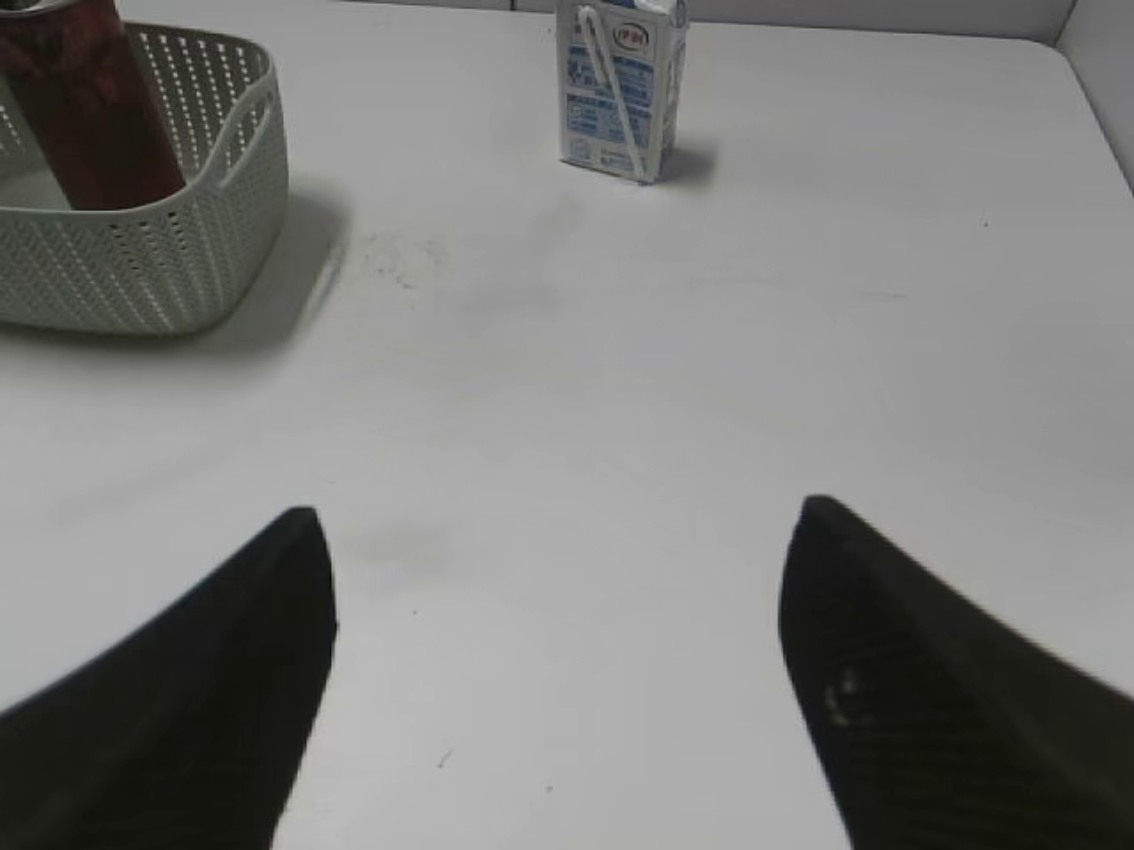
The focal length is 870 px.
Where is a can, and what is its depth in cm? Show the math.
Location: (98, 107)
Edges: (27, 123), (142, 73)
Size in the image = sqrt((142 - 27)**2 + (123 - 73)**2) = 125 px
True size ~ 5.3 cm
Distance = focal length * true size / size in the image = 870 * 5.3 / 125 = 36.9 cm
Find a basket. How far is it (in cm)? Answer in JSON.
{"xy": [162, 248], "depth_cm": 36.8}
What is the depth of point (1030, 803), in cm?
6.5
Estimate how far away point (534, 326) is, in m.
0.437
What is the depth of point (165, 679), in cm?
7.7
